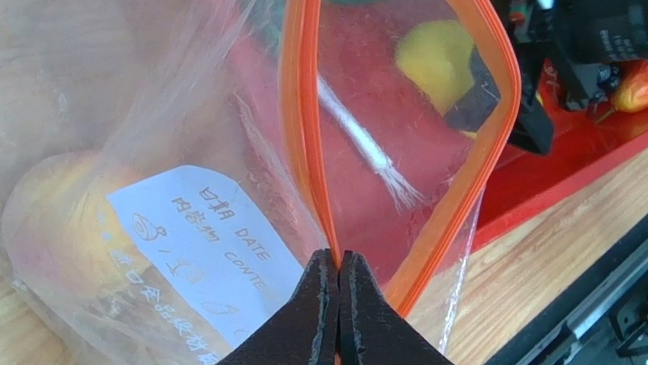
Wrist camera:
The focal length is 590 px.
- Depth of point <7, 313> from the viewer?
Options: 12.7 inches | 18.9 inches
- 12.7 inches
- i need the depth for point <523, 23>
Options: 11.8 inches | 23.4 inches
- 11.8 inches
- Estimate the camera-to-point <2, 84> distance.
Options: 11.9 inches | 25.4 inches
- 11.9 inches
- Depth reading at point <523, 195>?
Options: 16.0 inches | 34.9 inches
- 16.0 inches
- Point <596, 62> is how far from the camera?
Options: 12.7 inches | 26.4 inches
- 12.7 inches
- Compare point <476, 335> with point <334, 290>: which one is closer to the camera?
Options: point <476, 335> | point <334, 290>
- point <334, 290>
